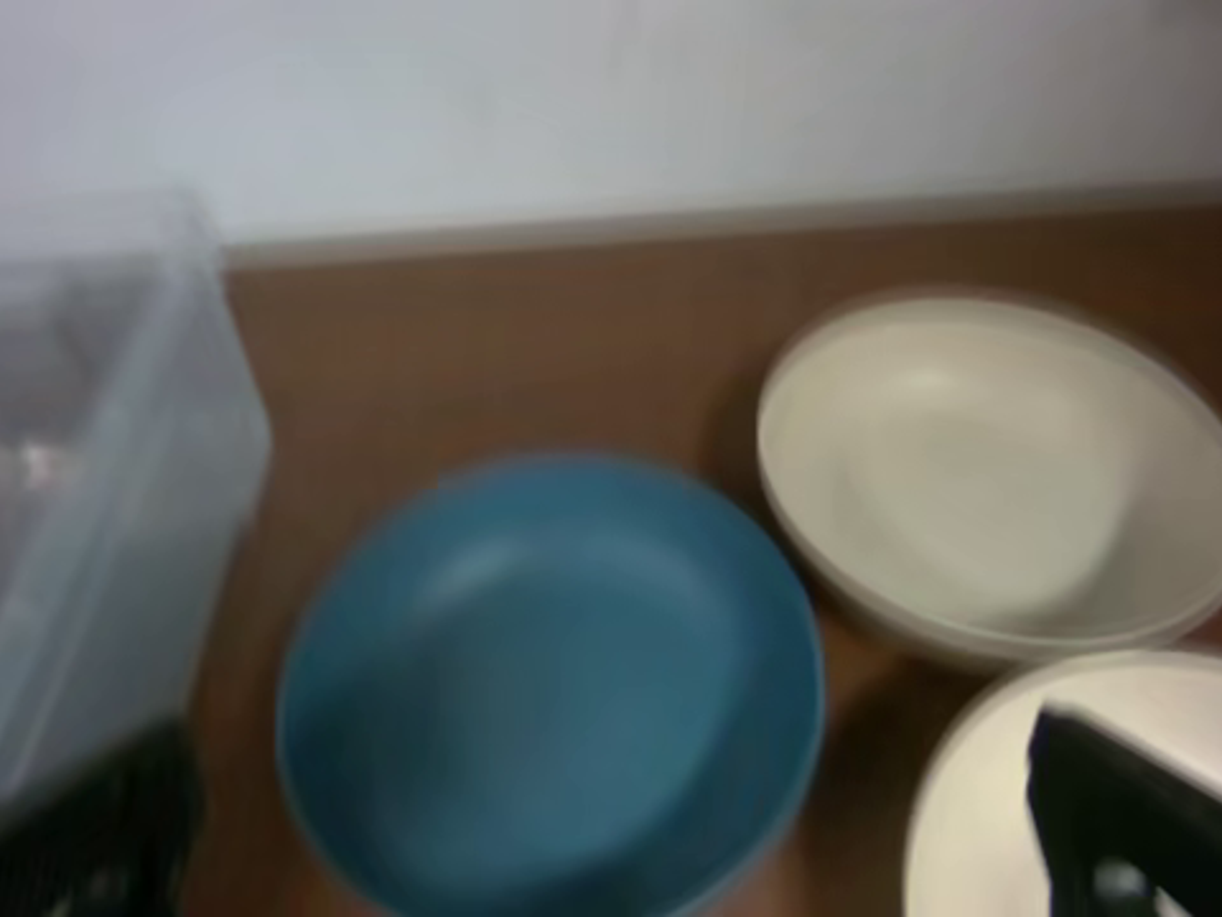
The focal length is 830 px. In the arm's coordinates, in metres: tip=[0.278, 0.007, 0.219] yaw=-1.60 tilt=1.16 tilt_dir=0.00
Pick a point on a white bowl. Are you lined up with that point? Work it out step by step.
White bowl: pixel (1004, 467)
Going straight down, the gripper lands: below the image
Gap right in the image: about 0.191 m
Gap up in the image: about 0.237 m
Image right, in the arm's axes = (cos(yaw), sin(yaw)) = (cos(-1.60), sin(-1.60)) = (-0.029, -1.000)
Image up, in the arm's axes = (-sin(yaw), cos(yaw)) = (1.000, -0.029)
Move = gap right * image right + gap up * image up = 0.191 * (-0.029, -1.000) + 0.237 * (1.000, -0.029) = (0.231, -0.198) m
New position = tip + move = (0.278, 0.007) + (0.231, -0.198) = (0.509, -0.191) m
Length of the move = sqrt(0.231^2 + (-0.198)^2) = 0.304 m
Lined up (within 0.02 m)? 0.304 >= 0.02, so no
